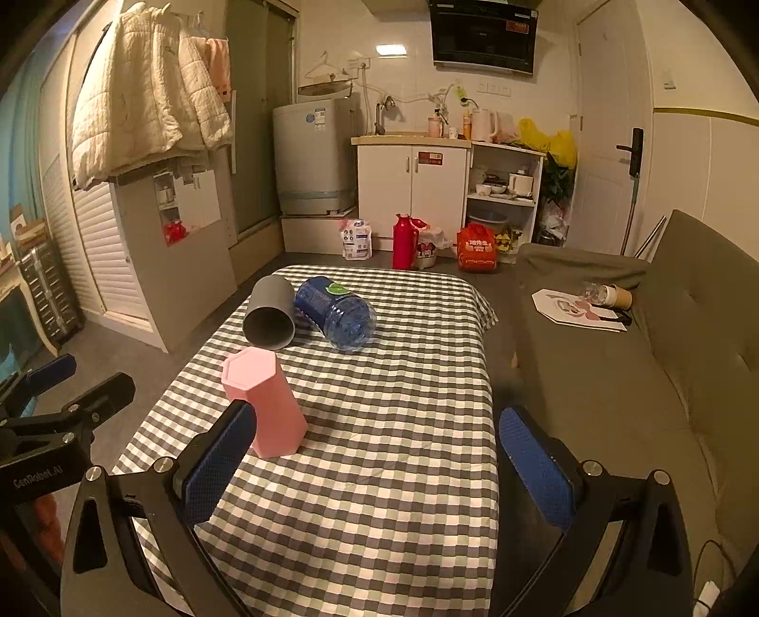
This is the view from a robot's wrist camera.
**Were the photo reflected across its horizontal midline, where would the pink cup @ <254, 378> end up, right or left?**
Left.

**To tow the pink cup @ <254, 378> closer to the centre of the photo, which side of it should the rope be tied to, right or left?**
Right.

